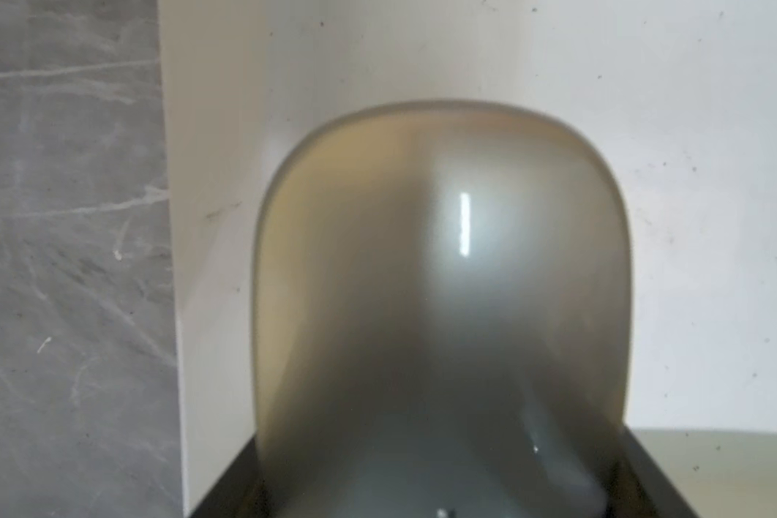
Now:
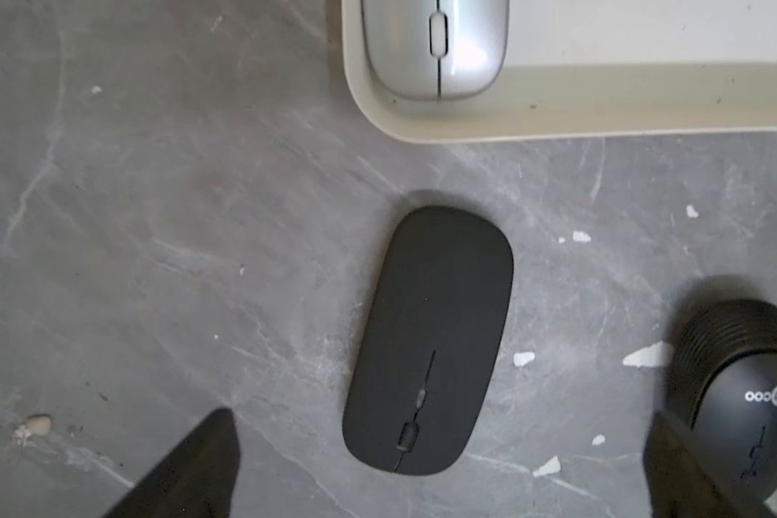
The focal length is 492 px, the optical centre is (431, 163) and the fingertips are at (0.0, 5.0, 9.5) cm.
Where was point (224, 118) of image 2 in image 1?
[56, 444]
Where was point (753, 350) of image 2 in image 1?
out of view
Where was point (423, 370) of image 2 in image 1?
out of view
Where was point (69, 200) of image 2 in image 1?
out of view
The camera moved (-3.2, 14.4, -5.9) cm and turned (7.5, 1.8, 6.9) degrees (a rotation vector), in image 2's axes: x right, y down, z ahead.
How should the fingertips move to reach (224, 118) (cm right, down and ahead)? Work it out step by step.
Same point in image 1: (56, 444)
Lens distortion: small
With the camera's turn undone = (56, 444) rotated by (-7.5, -1.8, -6.9) degrees = (38, 597)
Parallax in y = 597 − 118 = 479 px
Pixels from centre = 597 − 163 = 434 px
Depth = (focal length × move down − pixels from centre × move ahead) / parallax = (492 × 14.4 − 434 × (-5.9)) / 479 = (7084.8 − (-2560.6)) / 479 = 9645.4 / 479 = 20.1 cm
Right of the camera = (x − centre x) × depth / focal length = (224 − 431) × 20.1 / 492 = -8.5 cm
Down from the camera = (y − centre y) × depth / focal length = (118 − 163) × 20.1 / 492 = -1.8 cm
Offset = (right, down, depth) − fingertips = (-8.5, -1.8, 20.1) − (0.0, 5.0, 9.5) = (-8.5, -6.8, 10.6) cm
Between the fingers? no
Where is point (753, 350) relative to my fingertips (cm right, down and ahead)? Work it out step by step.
Same point in image 1: out of view, so can't triangulate
Estimated depth ≈ 22.4 cm
Right of the camera ≈ 14.7 cm
Down from the camera ≈ 8.0 cm
Offset = (right, down, depth) − fingertips = (14.7, 8.0, 22.4) − (0.0, 5.0, 9.5) = (14.7, 3.0, 12.9) cm
Between the fingers? no
